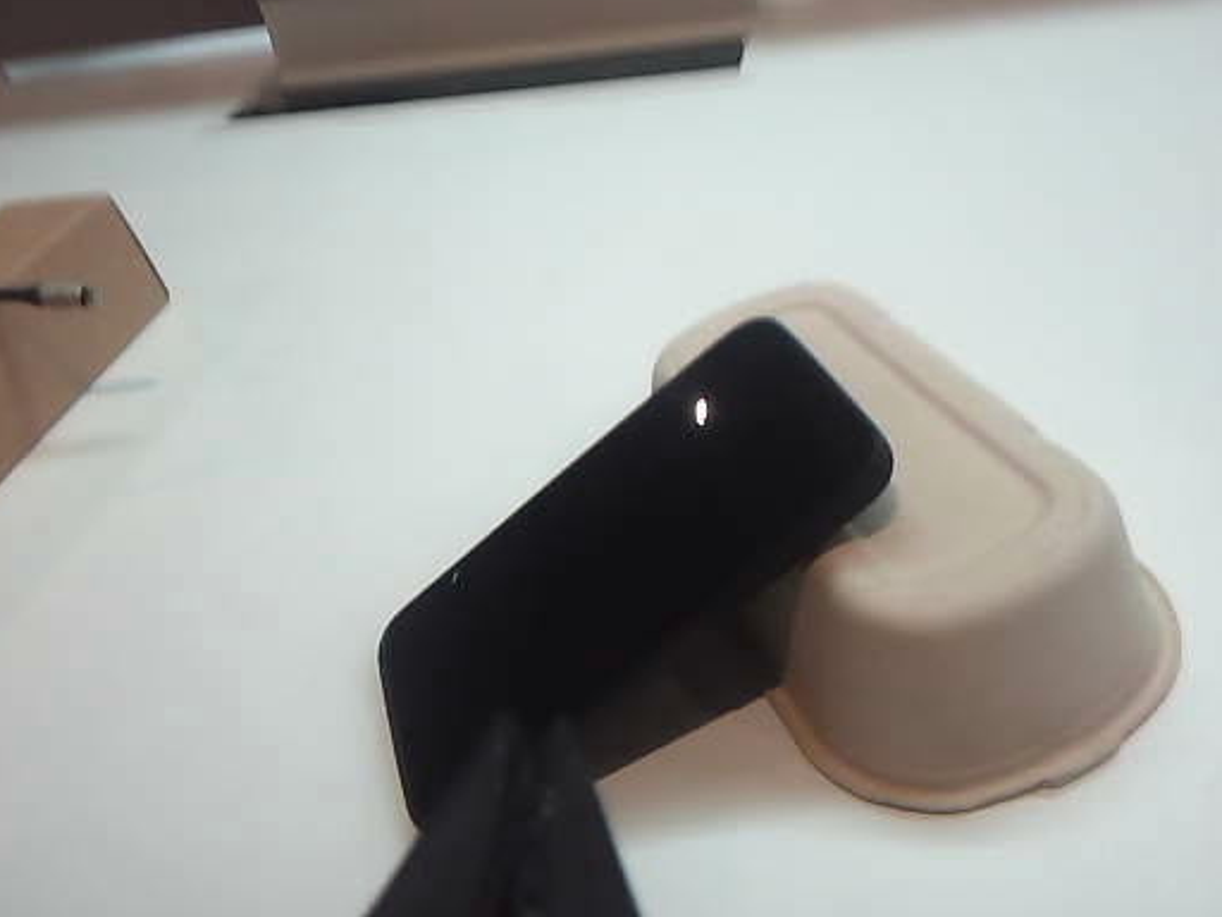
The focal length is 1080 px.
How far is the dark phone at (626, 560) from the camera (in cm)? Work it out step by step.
True span: about 16.2 cm
Opposite edges: (395, 750), (838, 387)
Span in the image = sqrt((838 - 395)^2 + (750 - 387)^2) = 573 px
Distance = focal length * true span / span in the image = 1080 * 16.2 / 573 = 30.5 cm
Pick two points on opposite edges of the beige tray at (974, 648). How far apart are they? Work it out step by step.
True span: about 16.9 cm
Opposite edges: (837, 287), (1021, 791)
Span in the image = sqrt((1021 - 837)^2 + (791 - 287)^2) = 537 px
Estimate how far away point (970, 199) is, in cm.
49.9
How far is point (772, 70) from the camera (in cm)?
65.9
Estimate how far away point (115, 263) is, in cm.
54.1
